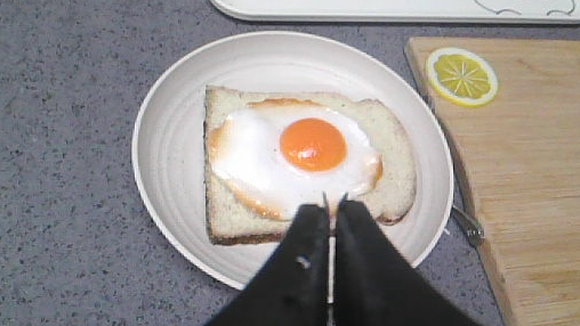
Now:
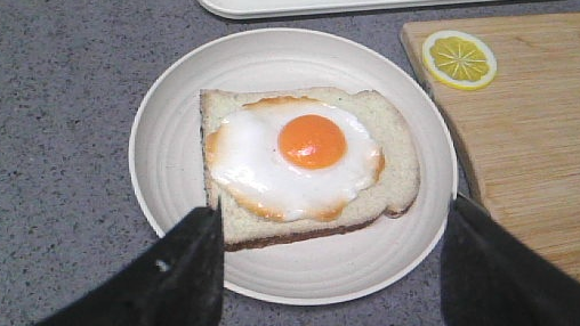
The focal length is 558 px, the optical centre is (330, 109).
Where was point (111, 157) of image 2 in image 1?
[113, 144]
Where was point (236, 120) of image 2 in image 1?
[240, 117]
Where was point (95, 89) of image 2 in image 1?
[102, 76]
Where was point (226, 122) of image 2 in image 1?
[230, 119]
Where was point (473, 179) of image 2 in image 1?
[467, 193]
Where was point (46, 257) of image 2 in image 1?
[42, 236]
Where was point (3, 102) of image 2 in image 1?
[10, 81]
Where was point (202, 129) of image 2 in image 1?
[206, 124]
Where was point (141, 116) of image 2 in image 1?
[146, 107]
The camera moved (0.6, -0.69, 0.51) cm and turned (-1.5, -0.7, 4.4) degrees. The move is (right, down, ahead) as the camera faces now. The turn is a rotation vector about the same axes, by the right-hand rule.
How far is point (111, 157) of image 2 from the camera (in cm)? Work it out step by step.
In image 1: (113, 144)
Lens distortion: small
Without the rotation = (113, 144) rotated by (1.5, 0.7, -4.4) degrees = (124, 145)
Disparity in x = 124 - 111 = 13 px
Pixels from centre = 124 - 330 = -206 px
Depth = (focal length * move right - pixels from centre * move ahead) / disparity = (558 * 0.6 - (-206) * 0.51) / 13 = (334.8 - (-105.06)) / 13 = 439.86 / 13 = 33.8 cm
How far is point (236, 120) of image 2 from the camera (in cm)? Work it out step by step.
In image 1: (240, 117)
Lens distortion: small
Without the rotation = (240, 117) rotated by (1.5, 0.7, -4.4) degrees = (247, 109)
Disparity in x = 247 - 236 = 11 px
Pixels from centre = 247 - 330 = -83 px
Depth = (focal length * move right - pixels from centre * move ahead) / disparity = (558 * 0.6 - (-83) * 0.51) / 11 = (334.8 - (-42.33)) / 11 = 377.13 / 11 = 34.3 cm
